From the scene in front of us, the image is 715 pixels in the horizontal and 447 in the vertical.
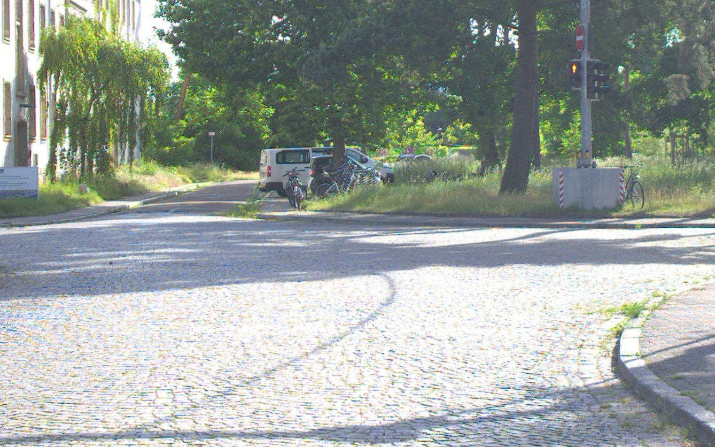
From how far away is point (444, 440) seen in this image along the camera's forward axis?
32.5ft

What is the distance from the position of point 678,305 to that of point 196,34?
43292mm

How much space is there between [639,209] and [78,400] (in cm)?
3003

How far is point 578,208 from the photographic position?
40.4 m

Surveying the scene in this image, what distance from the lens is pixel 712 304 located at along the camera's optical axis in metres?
17.7

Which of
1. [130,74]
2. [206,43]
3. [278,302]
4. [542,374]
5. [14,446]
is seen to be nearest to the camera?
[14,446]

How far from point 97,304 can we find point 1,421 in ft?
26.6

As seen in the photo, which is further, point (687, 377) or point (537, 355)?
point (537, 355)

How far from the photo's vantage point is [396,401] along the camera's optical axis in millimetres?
11456

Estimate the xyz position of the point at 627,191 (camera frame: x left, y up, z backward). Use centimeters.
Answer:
(-597, 70, -4045)

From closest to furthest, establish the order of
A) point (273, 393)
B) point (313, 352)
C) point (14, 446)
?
point (14, 446)
point (273, 393)
point (313, 352)

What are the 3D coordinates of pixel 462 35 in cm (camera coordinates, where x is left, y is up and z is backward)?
(-254, 452, -4430)

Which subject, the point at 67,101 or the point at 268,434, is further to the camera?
the point at 67,101

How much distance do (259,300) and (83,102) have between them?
53.1 metres

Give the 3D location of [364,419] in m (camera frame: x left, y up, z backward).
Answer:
(-0.04, -1.13, -10.71)

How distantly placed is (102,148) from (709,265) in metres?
49.9

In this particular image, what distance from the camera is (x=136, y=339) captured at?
15386 millimetres

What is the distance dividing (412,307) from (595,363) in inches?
168

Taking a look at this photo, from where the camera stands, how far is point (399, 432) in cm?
1020

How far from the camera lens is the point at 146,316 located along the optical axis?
57.3 feet

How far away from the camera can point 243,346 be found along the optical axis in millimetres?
14936

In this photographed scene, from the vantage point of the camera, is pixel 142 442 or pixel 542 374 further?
pixel 542 374

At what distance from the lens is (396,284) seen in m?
21.3
